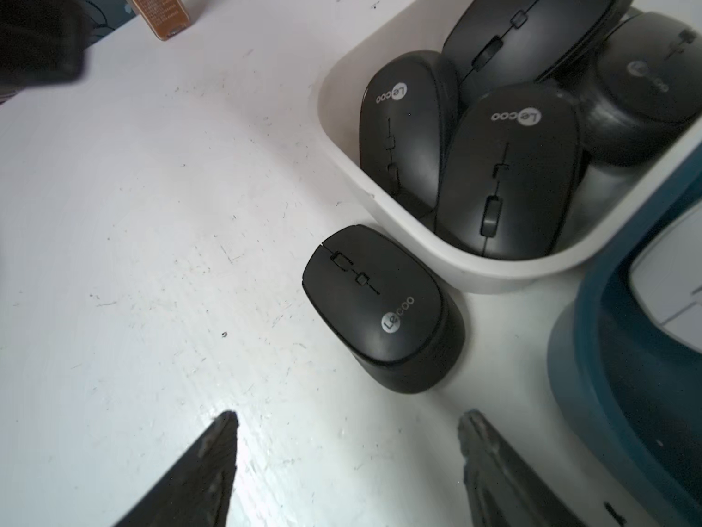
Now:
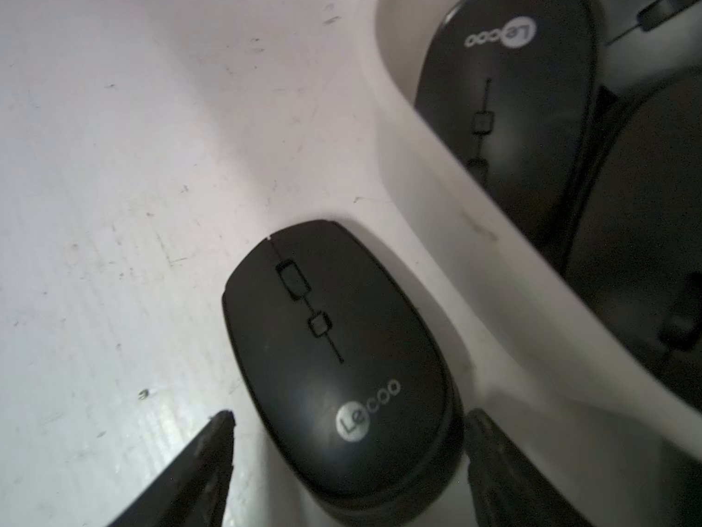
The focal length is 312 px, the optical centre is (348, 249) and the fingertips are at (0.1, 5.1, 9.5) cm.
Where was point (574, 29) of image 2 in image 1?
[426, 83]
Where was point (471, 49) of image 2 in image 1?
[379, 104]
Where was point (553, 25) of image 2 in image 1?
[415, 83]
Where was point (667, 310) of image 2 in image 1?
[482, 218]
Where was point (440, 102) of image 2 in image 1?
[371, 135]
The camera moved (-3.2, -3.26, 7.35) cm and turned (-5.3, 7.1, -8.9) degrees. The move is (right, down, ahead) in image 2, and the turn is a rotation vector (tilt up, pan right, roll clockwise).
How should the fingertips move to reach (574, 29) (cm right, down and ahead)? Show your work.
Match in image 1: (426, 83)
Lens distortion: small
Corrected for the turn = (426, 83) rotated by (5.3, -7.1, 8.9) degrees = (416, 61)
Shift in x = 416 - 574 = -158 px
Pixels from centre = 416 - 348 = 68 px
Depth = (focal length * move right - pixels from centre * move ahead) / shift = (312 * (-3.2) - 68 * 7.35) / (-158) = (-998.4 - 499.8) / (-158) = -1498.2 / (-158) = 9.5 cm
Right of the camera ≈ 6.9 cm
Down from the camera ≈ -6.3 cm
From the fingertips = (right, down, depth) - fingertips = (6.9, -6.3, 9.5) - (0.1, 5.1, 9.5) = (6.8, -11.4, 0.0) cm
Would closing now pinch that exact spot? no
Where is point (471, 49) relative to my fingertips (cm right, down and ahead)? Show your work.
Match in image 1: (379, 104)
Lens distortion: small
Corrected for the turn = (379, 104) rotated by (5.3, -7.1, 8.9) degrees = (366, 73)
Shift in x = 366 - 471 = -105 px
Pixels from centre = 366 - 348 = 18 px
Depth = (focal length * move right - pixels from centre * move ahead) / shift = (312 * (-3.2) - 18 * 7.35) / (-105) = (-998.4 - 132.3) / (-105) = -1130.7 / (-105) = 10.8 cm
Right of the camera ≈ 4.3 cm
Down from the camera ≈ -6.5 cm
From the fingertips = (right, down, depth) - fingertips = (4.3, -6.5, 10.8) - (0.1, 5.1, 9.5) = (4.2, -11.6, 1.3) cm
Would closing now pinch that exact spot? no
